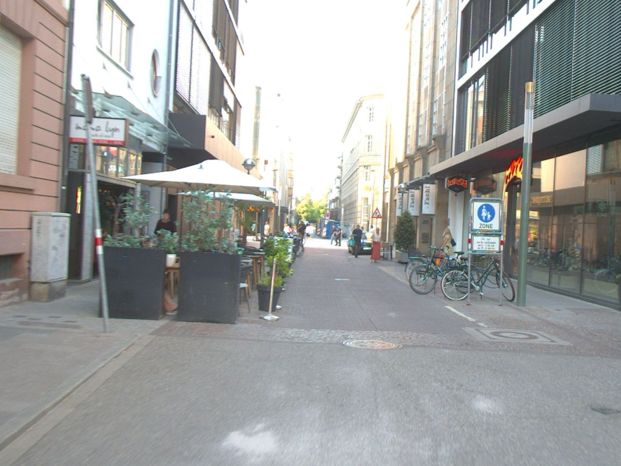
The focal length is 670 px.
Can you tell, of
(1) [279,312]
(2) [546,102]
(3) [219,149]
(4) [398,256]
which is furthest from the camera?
(4) [398,256]

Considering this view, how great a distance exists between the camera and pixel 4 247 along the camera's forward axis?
10164mm

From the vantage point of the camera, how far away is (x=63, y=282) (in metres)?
11.7

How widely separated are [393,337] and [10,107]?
22.7 feet

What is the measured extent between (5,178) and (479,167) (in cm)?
1846

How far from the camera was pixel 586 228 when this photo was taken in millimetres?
15647

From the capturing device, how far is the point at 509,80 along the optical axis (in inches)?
861

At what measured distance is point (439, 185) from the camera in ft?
107

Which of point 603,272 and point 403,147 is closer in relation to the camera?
point 603,272

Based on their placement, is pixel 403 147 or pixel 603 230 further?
pixel 403 147

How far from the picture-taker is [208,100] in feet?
91.8

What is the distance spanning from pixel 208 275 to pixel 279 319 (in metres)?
1.57

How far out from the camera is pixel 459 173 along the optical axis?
27392 mm

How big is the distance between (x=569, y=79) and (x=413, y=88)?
2940 cm

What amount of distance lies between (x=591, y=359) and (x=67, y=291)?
373 inches

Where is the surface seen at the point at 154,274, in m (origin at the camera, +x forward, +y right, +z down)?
(9.89, -2.28, 0.58)

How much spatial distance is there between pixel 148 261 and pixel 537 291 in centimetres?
1172

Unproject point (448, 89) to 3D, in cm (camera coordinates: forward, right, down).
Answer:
(3273, 683, -679)

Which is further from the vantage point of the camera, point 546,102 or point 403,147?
point 403,147

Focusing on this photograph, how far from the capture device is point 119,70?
15.9m

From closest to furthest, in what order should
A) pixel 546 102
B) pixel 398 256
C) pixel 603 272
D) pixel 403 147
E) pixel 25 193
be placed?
pixel 25 193 < pixel 603 272 < pixel 546 102 < pixel 398 256 < pixel 403 147

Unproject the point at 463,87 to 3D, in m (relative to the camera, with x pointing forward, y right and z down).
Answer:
(28.63, 6.65, -6.01)

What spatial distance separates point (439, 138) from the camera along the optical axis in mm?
32618
